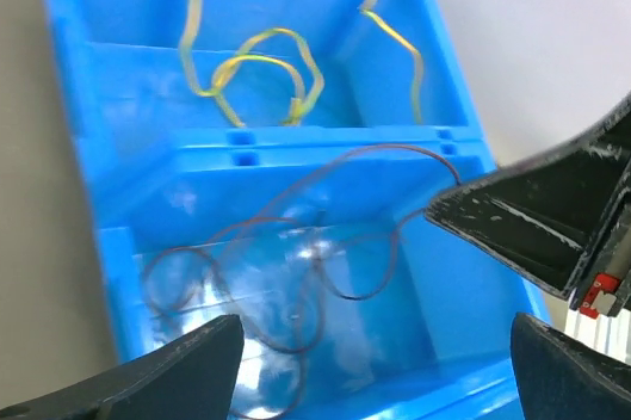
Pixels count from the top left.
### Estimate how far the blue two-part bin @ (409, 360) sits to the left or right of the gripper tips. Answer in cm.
Around 3.0 centimetres to the right.

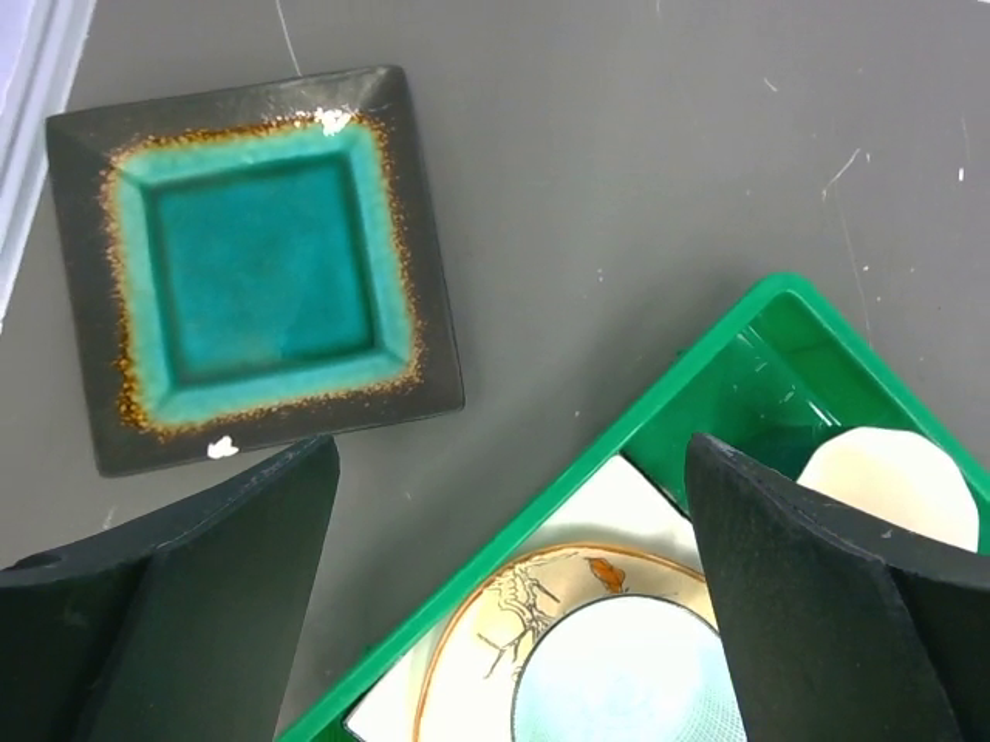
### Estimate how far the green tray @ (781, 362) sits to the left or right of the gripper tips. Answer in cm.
Around 16.8 centimetres to the right.

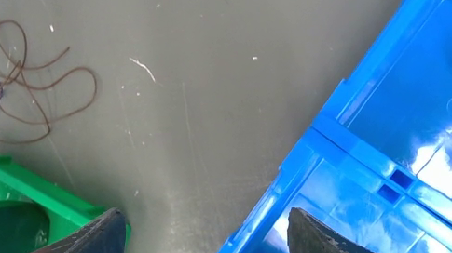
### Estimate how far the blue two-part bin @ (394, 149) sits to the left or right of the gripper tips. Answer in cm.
Around 15.4 centimetres to the right.

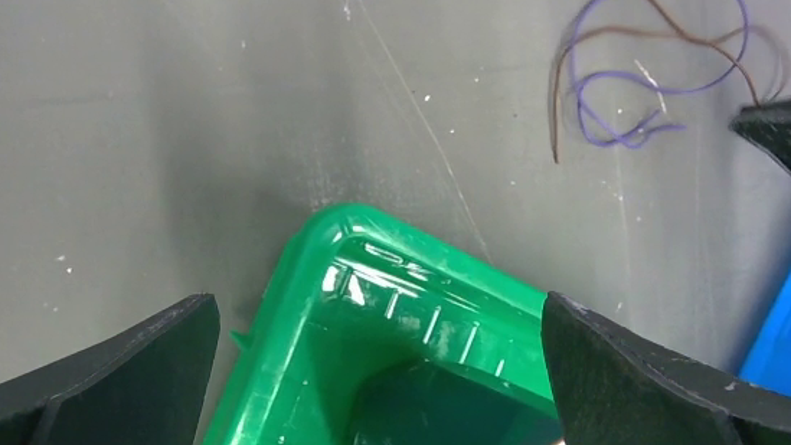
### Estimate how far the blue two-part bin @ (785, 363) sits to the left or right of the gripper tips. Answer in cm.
Around 26.9 centimetres to the right.

